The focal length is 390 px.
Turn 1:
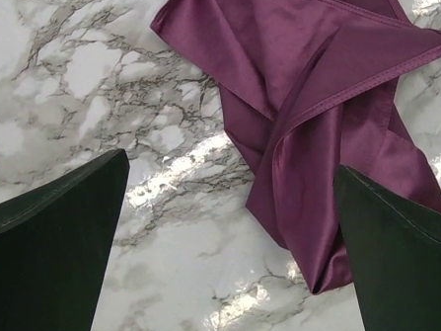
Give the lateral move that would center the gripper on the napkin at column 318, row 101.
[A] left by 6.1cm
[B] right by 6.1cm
[B]
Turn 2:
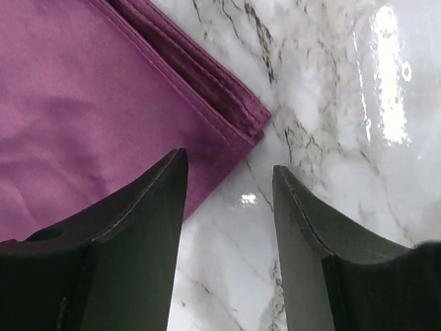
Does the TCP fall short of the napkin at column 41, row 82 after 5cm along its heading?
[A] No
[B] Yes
[A]
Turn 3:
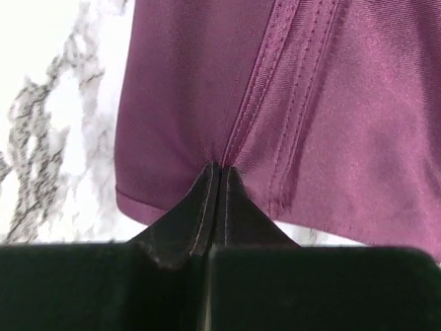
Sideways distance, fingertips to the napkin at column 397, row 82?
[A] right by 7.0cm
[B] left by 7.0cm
[A]
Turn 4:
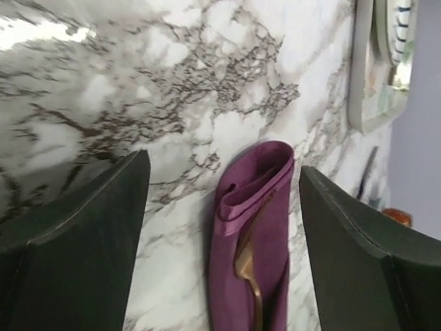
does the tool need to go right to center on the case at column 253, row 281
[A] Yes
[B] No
[A]
